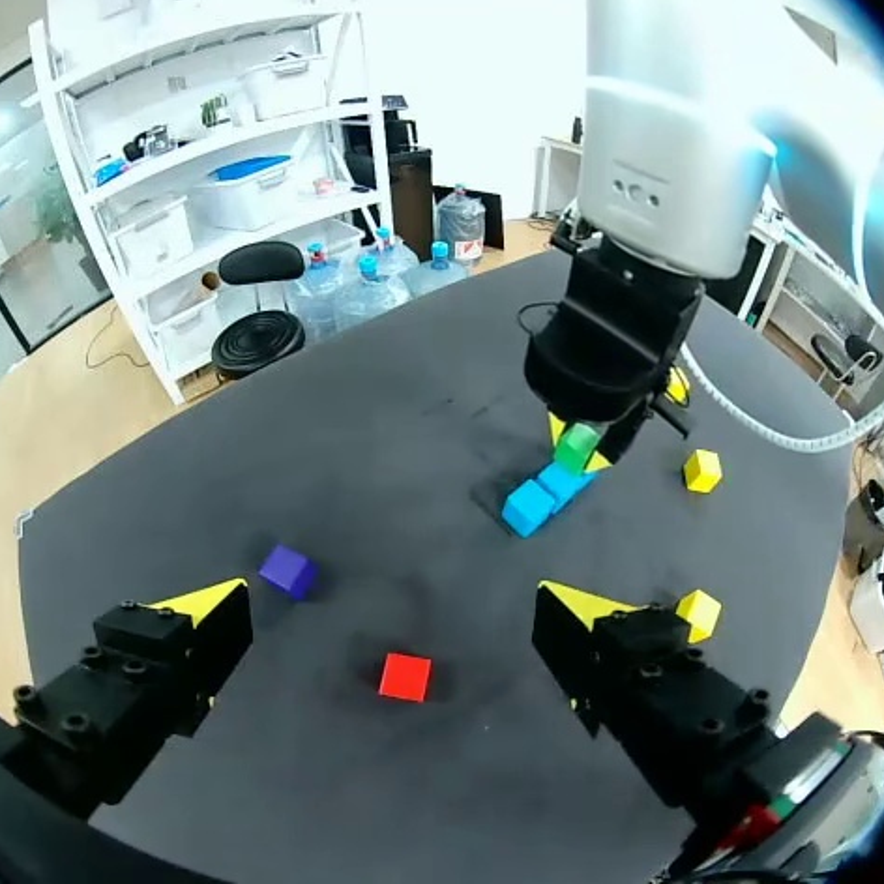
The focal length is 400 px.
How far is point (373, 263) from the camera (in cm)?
117.5
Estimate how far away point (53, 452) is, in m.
1.396
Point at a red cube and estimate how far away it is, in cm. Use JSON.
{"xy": [403, 678], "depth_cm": 22.5}
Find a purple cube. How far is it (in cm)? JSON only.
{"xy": [287, 570], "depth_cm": 27.8}
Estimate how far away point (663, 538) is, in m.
0.292
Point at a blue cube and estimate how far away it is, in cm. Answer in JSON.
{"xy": [529, 508], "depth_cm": 29.6}
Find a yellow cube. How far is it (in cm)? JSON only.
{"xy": [703, 471], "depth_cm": 29.5}
